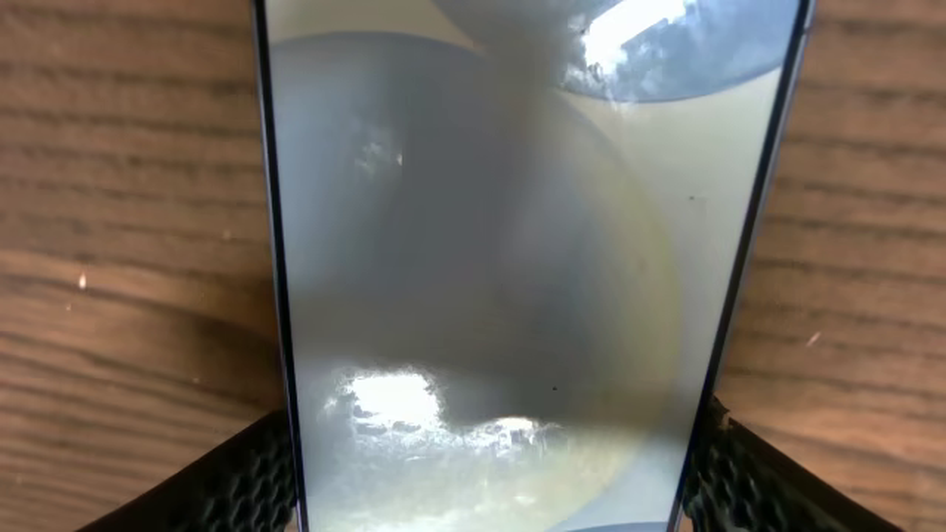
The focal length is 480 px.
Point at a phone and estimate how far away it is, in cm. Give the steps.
Location: (521, 147)
Endpoints: (275, 266), (744, 266)
Size in the image = 744 − 275 = 469 px
Physical size ≈ 7.9 cm
Distance from the camera = focal length × physical size ÷ size in the image = 480 × 7.9 ÷ 469 = 8.1 cm
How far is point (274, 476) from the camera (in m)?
0.08
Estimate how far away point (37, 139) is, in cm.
7.9
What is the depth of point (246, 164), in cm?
8.0
